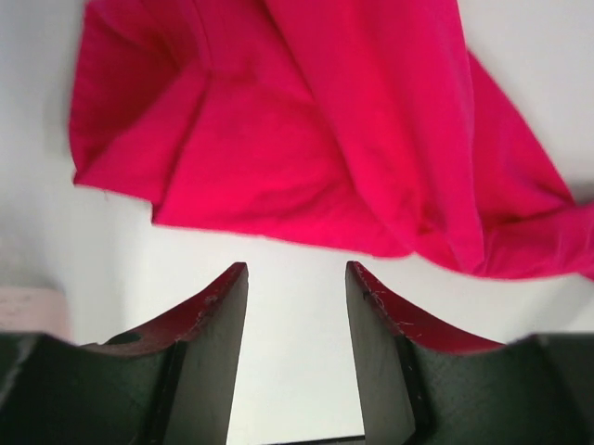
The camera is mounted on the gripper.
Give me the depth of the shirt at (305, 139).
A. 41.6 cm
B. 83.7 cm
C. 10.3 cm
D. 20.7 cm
D.

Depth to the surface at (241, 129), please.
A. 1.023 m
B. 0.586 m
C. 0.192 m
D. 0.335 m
C.

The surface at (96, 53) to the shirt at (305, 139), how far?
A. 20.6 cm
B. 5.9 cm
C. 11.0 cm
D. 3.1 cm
C.

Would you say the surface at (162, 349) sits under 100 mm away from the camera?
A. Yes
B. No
A.

